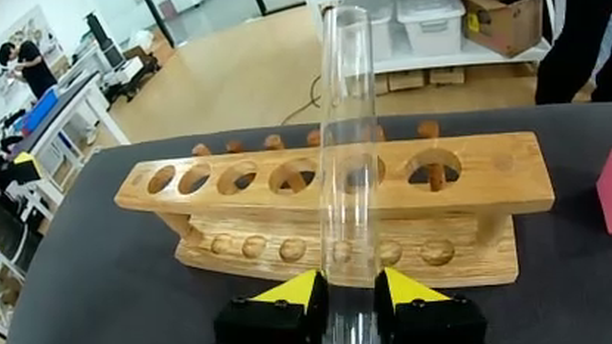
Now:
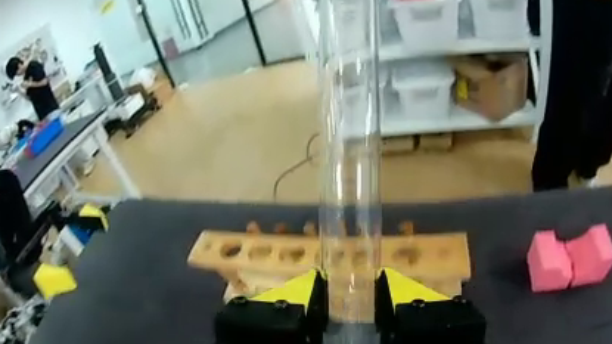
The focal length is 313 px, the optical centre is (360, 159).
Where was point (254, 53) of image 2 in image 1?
[253, 5]
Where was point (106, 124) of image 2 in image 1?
[107, 91]
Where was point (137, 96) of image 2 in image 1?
[136, 60]
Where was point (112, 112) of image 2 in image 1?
[111, 78]
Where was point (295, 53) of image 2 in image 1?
[295, 1]
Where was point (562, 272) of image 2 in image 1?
out of view
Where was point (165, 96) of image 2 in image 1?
[165, 56]
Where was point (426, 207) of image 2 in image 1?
[450, 119]
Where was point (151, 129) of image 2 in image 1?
[151, 90]
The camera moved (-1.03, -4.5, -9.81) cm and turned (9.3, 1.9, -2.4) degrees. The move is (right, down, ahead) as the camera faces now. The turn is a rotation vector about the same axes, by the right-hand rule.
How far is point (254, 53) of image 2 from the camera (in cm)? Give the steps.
Same point in image 1: (253, 5)
Lens distortion: too large to triangulate
Depth ≈ 346.5 cm
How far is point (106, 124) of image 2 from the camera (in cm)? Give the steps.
Same point in image 1: (107, 91)
Lens distortion: too large to triangulate
Depth ≈ 301.3 cm
